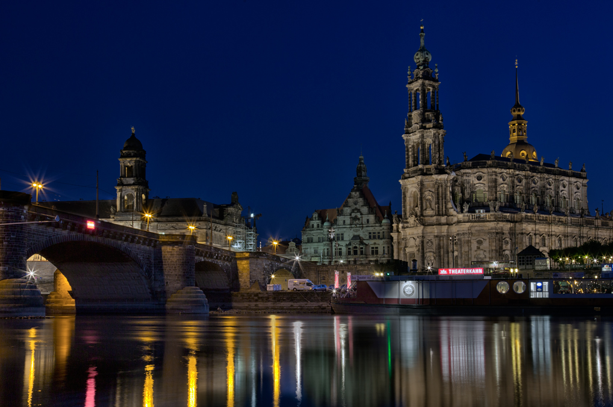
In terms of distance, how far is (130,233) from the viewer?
59422 millimetres

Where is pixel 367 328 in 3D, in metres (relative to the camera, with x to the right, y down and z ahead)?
(3.70, 7.64, 41.97)

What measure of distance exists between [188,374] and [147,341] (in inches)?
457

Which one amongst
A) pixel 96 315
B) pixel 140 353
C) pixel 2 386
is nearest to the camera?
pixel 2 386

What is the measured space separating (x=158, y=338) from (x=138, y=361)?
9.98 metres

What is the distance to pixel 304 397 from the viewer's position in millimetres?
15574

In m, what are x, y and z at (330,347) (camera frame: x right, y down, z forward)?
(0.97, 5.76, 27.40)

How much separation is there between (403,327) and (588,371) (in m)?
23.4

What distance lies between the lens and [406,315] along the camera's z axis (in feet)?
207

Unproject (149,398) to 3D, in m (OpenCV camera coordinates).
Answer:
(-3.49, 4.31, 15.20)

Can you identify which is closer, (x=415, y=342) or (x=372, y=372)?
(x=372, y=372)

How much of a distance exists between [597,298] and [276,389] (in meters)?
54.2

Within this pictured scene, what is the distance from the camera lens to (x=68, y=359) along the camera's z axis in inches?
877

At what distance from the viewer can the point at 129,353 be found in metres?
24.6

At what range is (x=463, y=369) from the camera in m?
20.2

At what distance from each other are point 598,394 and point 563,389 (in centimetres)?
88

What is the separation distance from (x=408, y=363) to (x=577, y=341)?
12130 millimetres

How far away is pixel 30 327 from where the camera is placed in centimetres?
3664

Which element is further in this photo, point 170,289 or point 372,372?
point 170,289

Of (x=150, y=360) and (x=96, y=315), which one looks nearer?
(x=150, y=360)

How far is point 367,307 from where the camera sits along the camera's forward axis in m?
67.3

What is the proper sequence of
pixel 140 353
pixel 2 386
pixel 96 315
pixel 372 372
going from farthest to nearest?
pixel 96 315
pixel 140 353
pixel 372 372
pixel 2 386

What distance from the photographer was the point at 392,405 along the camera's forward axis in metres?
14.7
